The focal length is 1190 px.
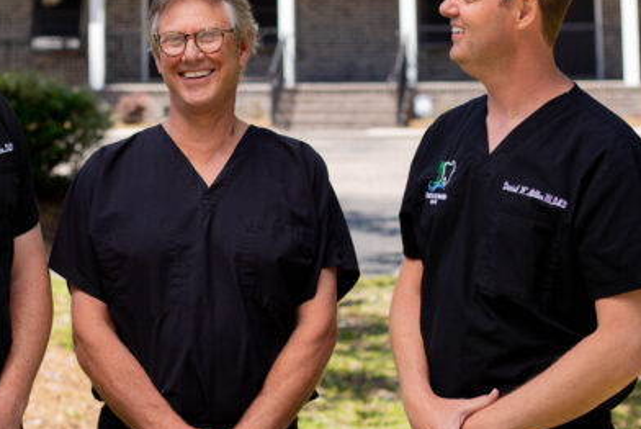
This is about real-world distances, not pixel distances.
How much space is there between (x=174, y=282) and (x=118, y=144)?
16.0 inches

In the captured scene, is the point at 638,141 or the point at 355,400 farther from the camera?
the point at 355,400

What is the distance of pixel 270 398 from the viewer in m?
2.77

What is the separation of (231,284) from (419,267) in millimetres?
467

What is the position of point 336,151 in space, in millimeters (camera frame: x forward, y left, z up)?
(20666, -266, 1094)

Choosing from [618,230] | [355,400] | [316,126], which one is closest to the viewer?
[618,230]

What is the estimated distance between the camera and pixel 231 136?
2943 millimetres

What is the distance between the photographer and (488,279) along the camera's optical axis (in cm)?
265

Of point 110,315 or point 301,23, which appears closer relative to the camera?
point 110,315

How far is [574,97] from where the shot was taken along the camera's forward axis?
2718 mm

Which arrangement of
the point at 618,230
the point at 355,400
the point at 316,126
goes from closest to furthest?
the point at 618,230 < the point at 355,400 < the point at 316,126

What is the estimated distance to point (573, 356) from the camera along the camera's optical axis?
2.57 metres

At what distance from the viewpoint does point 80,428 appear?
6146 mm

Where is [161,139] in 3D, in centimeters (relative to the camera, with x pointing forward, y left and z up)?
(291, 39, 18)

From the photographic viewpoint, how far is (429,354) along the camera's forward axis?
2815 mm

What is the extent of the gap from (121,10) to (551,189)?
25976 millimetres

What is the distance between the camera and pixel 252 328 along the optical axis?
2.80 metres

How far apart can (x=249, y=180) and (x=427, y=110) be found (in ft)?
75.5

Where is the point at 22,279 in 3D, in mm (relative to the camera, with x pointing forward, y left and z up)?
(2817, 717, -157)

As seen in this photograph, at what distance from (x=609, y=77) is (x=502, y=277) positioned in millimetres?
25294

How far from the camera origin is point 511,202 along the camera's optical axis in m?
2.64

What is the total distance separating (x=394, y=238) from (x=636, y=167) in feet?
32.1

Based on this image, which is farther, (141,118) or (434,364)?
(141,118)
